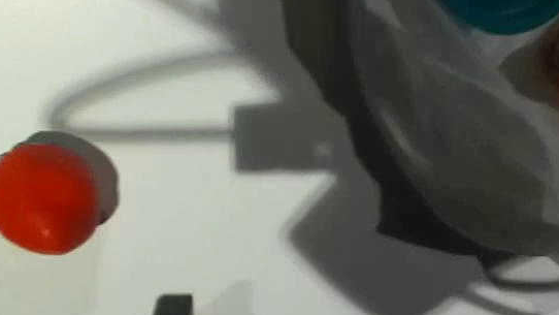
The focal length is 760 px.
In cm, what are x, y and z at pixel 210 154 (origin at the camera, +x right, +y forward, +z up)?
(-2.9, 32.3, 0.1)

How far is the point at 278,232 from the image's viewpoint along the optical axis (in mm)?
341

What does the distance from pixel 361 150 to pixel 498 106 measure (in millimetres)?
85

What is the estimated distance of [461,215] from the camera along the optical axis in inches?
12.75

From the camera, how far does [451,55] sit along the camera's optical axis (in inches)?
10.08

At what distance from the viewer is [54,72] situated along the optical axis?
11.97 inches

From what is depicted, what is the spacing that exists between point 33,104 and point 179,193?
7.1 centimetres

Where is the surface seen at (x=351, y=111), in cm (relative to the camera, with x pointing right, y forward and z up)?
(3.0, 32.3, 1.9)

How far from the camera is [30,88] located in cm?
30.5

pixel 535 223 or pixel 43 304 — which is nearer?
pixel 535 223

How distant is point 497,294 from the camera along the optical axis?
0.37m

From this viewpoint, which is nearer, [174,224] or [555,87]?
[555,87]

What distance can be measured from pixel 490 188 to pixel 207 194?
118 millimetres

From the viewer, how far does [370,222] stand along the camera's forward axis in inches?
13.53

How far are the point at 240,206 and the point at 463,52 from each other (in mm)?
124

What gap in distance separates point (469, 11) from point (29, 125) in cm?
17.8

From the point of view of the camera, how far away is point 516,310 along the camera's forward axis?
371 millimetres

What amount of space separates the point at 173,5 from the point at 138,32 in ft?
0.06

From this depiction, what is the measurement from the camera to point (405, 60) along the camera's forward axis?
270 mm

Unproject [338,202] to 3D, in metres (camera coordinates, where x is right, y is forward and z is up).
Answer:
(0.026, 0.338, -0.021)
